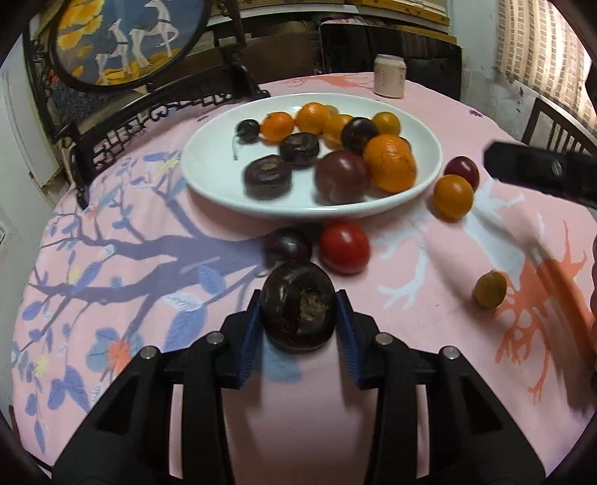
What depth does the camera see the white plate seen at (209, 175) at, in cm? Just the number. 19.3
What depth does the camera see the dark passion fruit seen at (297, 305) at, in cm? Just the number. 10.2
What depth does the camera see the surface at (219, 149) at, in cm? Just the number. 22.7
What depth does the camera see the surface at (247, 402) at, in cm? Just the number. 9.3
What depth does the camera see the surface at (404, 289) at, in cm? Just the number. 12.7
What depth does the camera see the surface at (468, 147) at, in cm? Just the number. 22.8
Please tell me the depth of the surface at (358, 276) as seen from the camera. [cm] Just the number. 13.7
